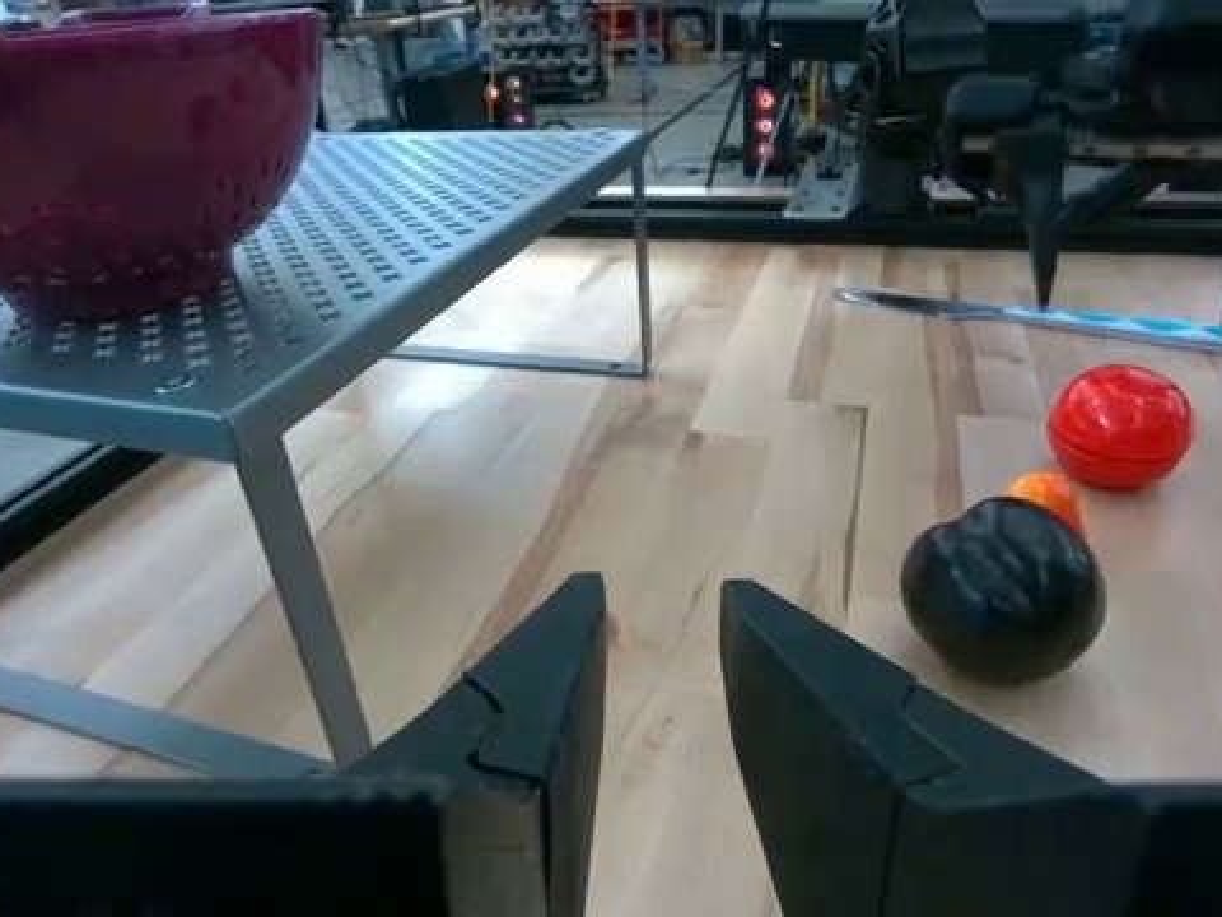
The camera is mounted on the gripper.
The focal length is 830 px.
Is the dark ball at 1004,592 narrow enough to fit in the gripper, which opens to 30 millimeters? no
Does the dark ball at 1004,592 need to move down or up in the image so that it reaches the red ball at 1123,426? up
